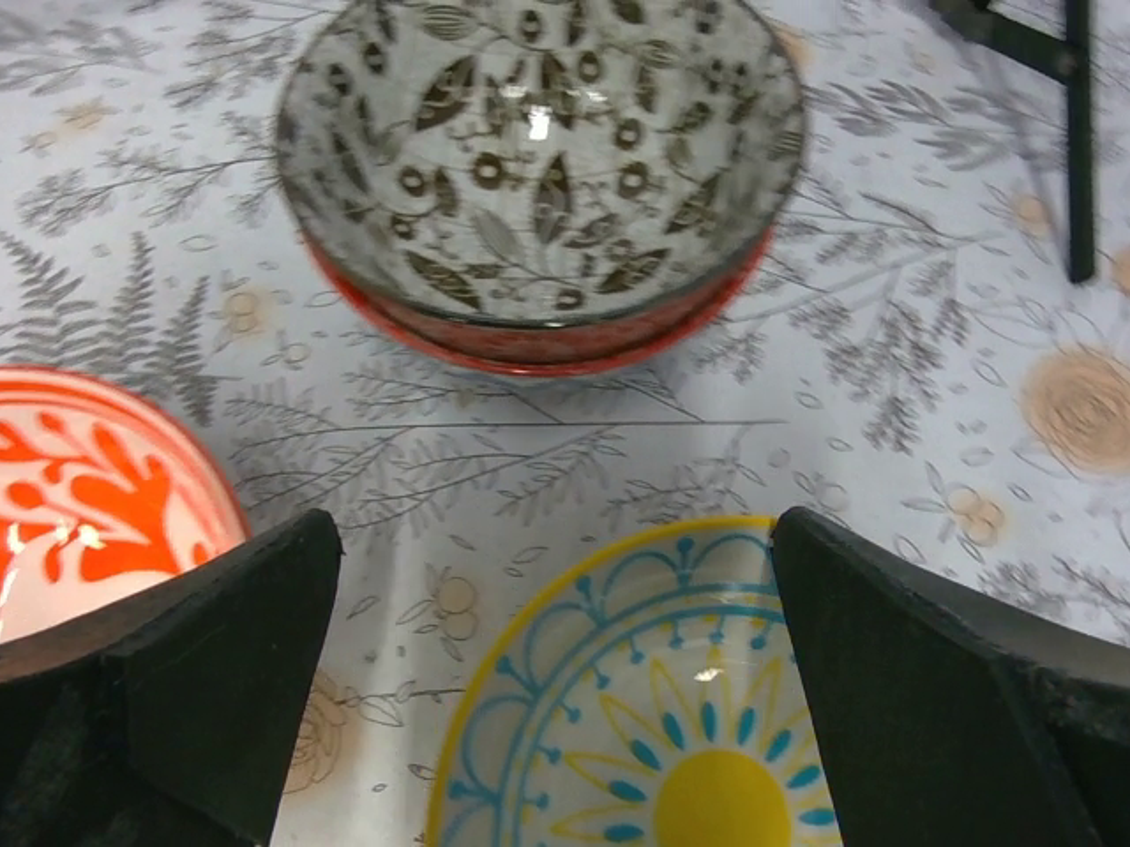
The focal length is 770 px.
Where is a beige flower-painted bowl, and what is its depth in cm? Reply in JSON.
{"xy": [537, 150], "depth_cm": 21.9}
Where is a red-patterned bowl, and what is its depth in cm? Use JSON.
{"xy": [13, 493], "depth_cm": 17.4}
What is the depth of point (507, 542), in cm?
20.5
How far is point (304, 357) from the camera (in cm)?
22.3
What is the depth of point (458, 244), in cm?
20.8
